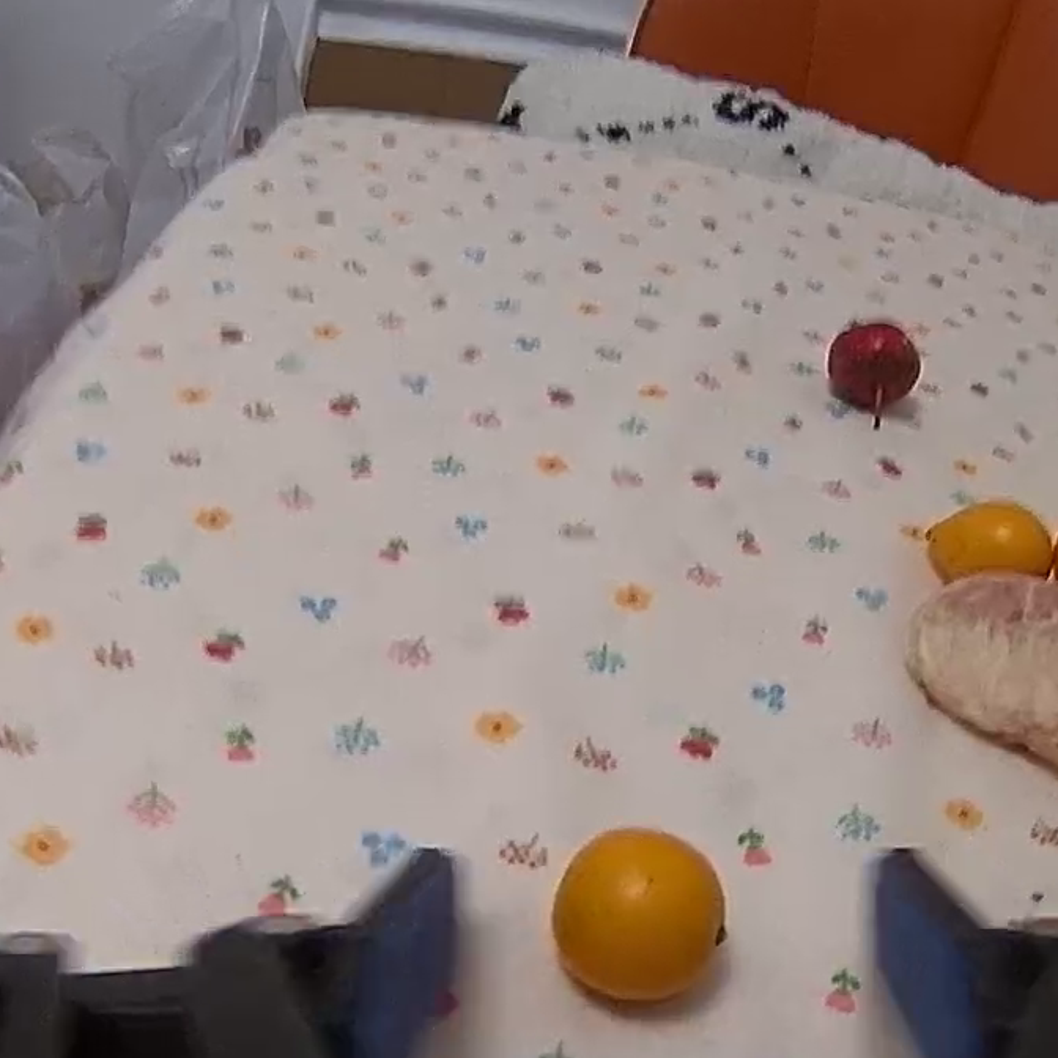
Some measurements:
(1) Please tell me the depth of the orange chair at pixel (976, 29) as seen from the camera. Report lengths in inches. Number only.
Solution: 30.7
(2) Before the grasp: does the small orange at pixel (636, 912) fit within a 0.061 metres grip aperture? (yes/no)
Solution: yes
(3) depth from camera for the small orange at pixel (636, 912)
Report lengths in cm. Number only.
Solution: 15.7
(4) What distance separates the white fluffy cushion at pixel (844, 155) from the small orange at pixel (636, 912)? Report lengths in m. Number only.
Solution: 0.674
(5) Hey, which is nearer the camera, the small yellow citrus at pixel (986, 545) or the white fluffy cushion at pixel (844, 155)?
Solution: small yellow citrus
